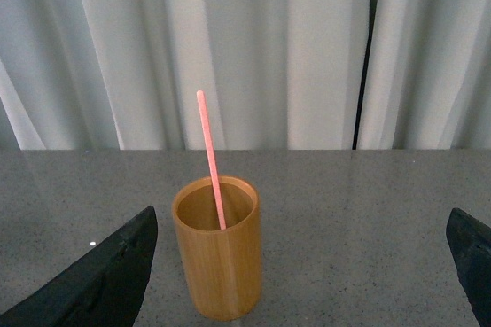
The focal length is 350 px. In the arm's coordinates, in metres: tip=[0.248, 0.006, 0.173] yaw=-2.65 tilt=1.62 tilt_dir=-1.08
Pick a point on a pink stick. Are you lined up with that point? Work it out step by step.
Pink stick: at (201, 100)
Where the gripper would land if lowered vertically: below the picture
Offset right in the picture ~ -0.074 m
Offset up in the picture ~ 0.248 m
Picture right, in the arm's axes = (cos(yaw), sin(yaw)) = (cos(-2.65), sin(-2.65)) = (-0.882, -0.472)
Picture up, in the arm's axes = (-sin(yaw), cos(yaw)) = (0.472, -0.882)
Move = offset right * picture right + offset up * picture up = -0.074 * (-0.882, -0.472) + 0.248 * (0.472, -0.882) = (0.182, -0.184) m
Target = tip + move = (0.248, 0.006) + (0.182, -0.184) = (0.430, -0.178) m
Length of the move = sqrt(0.182**2 + (-0.184)**2) = 0.259 m
Lined up (within 0.02 m)? 0.259 >= 0.02, so no
